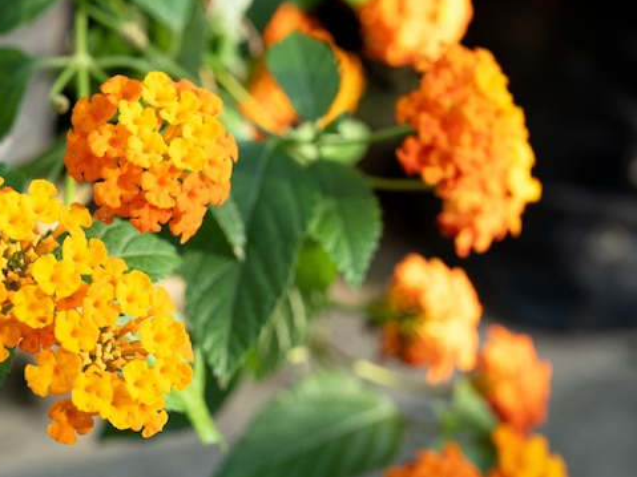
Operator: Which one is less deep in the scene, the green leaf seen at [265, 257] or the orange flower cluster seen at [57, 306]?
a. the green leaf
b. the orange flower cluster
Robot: b
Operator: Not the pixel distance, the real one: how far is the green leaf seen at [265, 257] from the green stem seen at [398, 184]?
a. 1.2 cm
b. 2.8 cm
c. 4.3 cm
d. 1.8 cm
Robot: c
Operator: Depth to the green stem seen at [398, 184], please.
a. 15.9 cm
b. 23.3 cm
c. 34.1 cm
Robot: c
